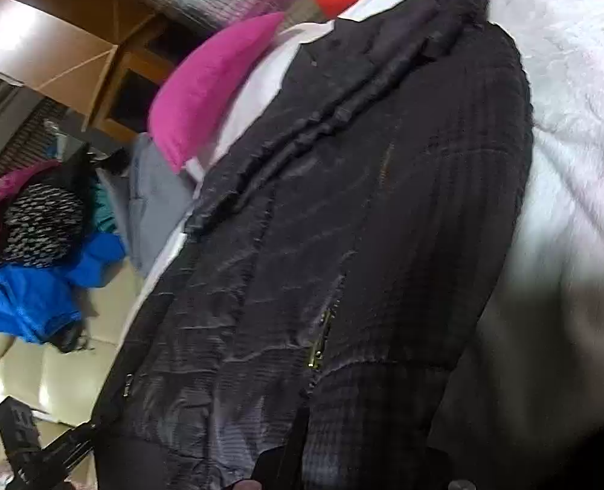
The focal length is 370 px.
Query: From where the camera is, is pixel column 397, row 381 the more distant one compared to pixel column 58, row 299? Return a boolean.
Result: False
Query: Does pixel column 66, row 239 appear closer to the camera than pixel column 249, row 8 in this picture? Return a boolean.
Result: True
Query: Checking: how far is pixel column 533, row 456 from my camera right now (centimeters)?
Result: ~10.4 cm.
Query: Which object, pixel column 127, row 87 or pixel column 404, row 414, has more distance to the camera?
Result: Pixel column 127, row 87.
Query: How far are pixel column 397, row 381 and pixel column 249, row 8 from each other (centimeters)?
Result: ~127.2 cm.
